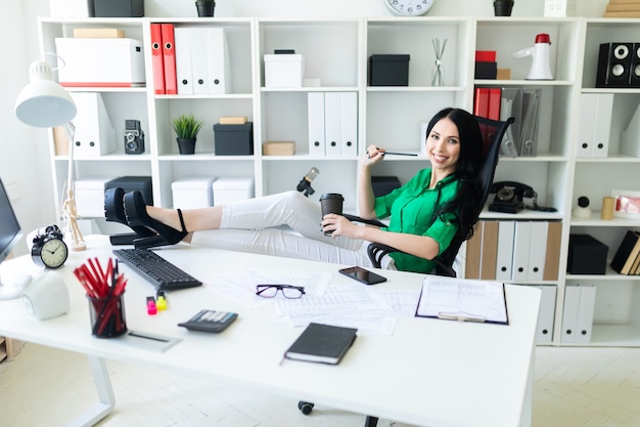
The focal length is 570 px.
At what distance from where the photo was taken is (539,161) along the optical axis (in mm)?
3516

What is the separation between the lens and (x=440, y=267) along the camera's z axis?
7.70ft

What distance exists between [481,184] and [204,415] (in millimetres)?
1592

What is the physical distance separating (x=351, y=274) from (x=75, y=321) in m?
0.85

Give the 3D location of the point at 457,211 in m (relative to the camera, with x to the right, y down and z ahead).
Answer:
(0.54, -0.01, 2.23)

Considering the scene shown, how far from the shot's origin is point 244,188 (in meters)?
3.35

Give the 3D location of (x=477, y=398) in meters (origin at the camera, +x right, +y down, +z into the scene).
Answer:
(0.33, 0.38, 1.17)

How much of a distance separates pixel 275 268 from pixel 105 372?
3.79 ft

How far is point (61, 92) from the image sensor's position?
1916 mm

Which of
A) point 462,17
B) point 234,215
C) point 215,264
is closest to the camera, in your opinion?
point 215,264

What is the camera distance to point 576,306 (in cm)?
342

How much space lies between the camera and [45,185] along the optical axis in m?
3.71

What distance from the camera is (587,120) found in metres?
3.24

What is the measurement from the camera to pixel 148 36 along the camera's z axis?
3.23 meters

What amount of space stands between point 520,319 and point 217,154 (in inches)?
87.2

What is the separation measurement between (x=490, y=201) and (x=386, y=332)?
236 cm

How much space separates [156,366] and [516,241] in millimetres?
2524

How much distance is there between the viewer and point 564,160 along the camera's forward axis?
10.8 feet

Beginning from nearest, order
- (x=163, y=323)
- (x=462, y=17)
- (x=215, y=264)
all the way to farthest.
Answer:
(x=163, y=323) → (x=215, y=264) → (x=462, y=17)

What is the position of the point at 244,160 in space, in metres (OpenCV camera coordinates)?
(-0.47, -0.34, 3.59)

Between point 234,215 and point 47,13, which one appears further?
point 47,13

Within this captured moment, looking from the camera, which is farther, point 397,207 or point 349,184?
point 349,184

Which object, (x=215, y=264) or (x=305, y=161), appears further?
(x=305, y=161)
